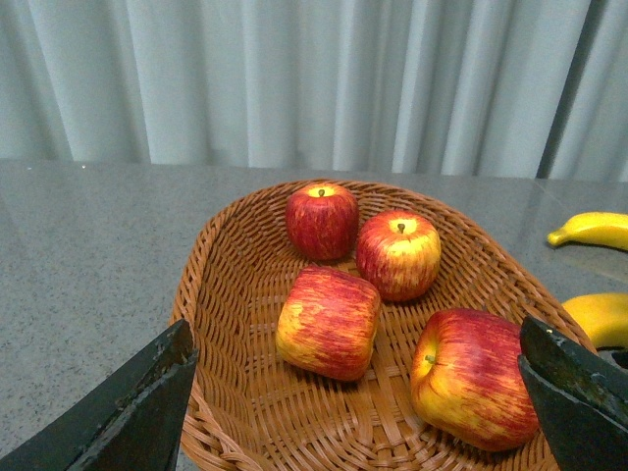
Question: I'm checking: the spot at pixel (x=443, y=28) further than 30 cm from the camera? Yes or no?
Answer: yes

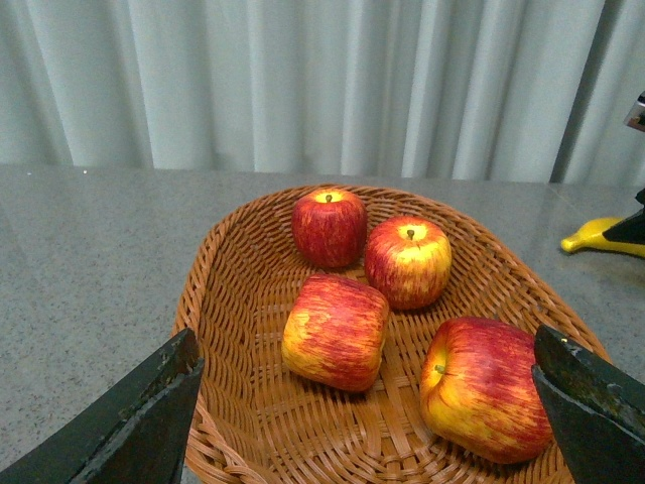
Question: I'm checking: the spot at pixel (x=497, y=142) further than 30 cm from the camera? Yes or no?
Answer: yes

